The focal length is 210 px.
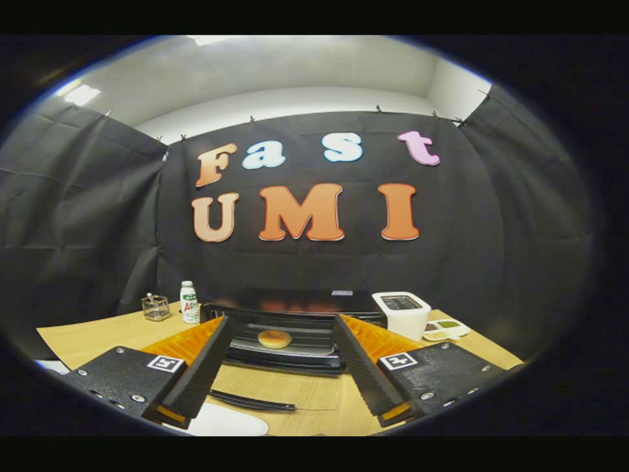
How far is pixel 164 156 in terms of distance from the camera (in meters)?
1.091

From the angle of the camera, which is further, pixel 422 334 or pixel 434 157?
pixel 434 157

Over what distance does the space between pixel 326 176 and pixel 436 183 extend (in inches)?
20.41

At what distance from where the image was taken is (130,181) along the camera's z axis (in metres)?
0.826

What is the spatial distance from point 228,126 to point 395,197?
1.018 metres

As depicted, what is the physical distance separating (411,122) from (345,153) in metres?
0.457

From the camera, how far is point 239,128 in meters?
1.028

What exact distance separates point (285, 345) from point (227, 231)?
751 millimetres

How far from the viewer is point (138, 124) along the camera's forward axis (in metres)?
1.930

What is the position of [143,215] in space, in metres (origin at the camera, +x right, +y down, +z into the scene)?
(-0.965, -0.151, 0.932)

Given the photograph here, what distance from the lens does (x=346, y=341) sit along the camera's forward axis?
116 mm

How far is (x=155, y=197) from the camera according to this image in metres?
1.023

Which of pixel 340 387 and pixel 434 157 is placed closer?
pixel 340 387

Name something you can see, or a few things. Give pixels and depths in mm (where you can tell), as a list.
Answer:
- toaster oven [294,322]
- bench [107,334]
- bun [274,338]: 376 mm
- door [284,362]: 324 mm

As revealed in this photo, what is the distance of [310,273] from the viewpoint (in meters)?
0.893

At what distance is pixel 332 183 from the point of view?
913 mm

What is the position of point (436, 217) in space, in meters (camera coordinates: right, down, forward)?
(0.544, -0.095, 0.835)

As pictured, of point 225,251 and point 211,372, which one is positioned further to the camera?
point 225,251
